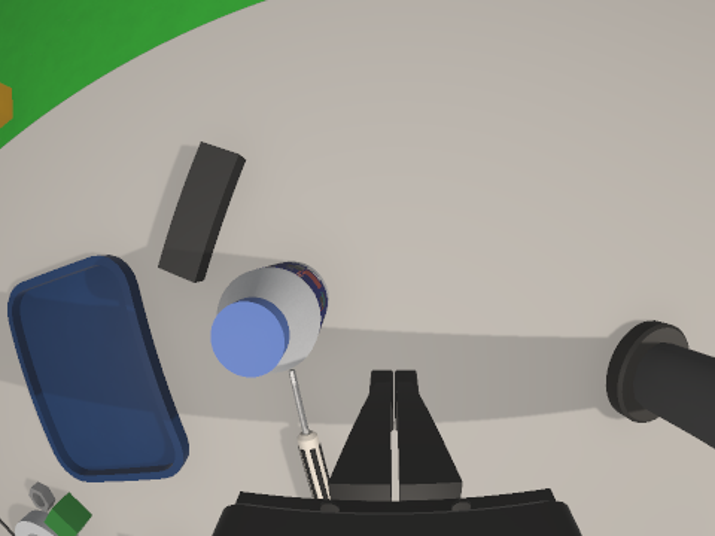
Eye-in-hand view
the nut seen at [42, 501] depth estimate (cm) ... 27.1
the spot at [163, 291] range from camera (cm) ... 26.7
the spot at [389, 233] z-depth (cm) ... 26.7
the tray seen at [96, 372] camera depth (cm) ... 26.6
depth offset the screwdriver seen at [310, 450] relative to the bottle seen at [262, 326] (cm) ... 11.1
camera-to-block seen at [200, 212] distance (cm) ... 24.5
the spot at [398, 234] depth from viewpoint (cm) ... 26.7
